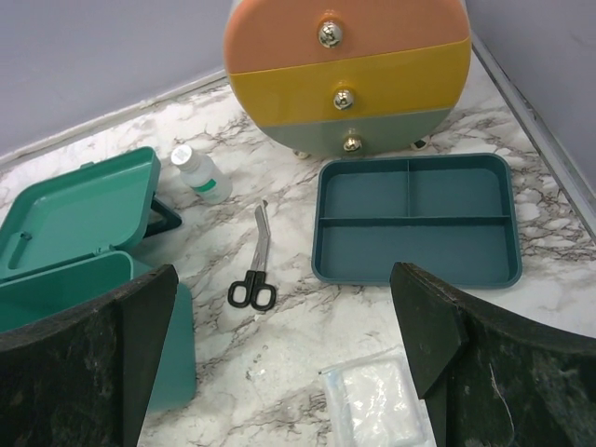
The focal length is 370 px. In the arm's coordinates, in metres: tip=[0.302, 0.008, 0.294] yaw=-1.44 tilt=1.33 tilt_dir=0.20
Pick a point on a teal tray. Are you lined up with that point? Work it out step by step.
Teal tray: pixel (438, 213)
Spot straight below the gripper: (361, 348)
Gap right in the image ≈ 0.102 m
Gap up in the image ≈ 0.146 m
Image right, in the arm's axes = (cos(yaw), sin(yaw)) = (cos(-1.44), sin(-1.44)) = (0.130, -0.991)
Image up, in the arm's axes = (-sin(yaw), cos(yaw)) = (0.991, 0.130)
Move = gap right × image right + gap up × image up = 0.102 × (0.130, -0.991) + 0.146 × (0.991, 0.130) = (0.158, -0.082) m
New position = tip + move = (0.302, 0.008) + (0.158, -0.082) = (0.460, -0.074) m
Distance to move = √(0.158² + (-0.082)²) = 0.178 m
Lined up (within 0.02 m)? 0.178 ≥ 0.02, so no
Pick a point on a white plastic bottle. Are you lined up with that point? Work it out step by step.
White plastic bottle: pixel (199, 172)
Spot straight below the gripper: (361, 348)
Gap right in the image ≈ -0.174 m
Gap up in the image ≈ 0.205 m
Image right, in the arm's axes = (cos(yaw), sin(yaw)) = (cos(-1.44), sin(-1.44)) = (0.130, -0.991)
Image up, in the arm's axes = (-sin(yaw), cos(yaw)) = (0.991, 0.130)
Move = gap right × image right + gap up × image up = -0.174 × (0.130, -0.991) + 0.205 × (0.991, 0.130) = (0.181, 0.199) m
New position = tip + move = (0.302, 0.008) + (0.181, 0.199) = (0.483, 0.207) m
Distance to move = √(0.181² + 0.199²) = 0.269 m
Lined up (within 0.02 m)? 0.269 ≥ 0.02, so no
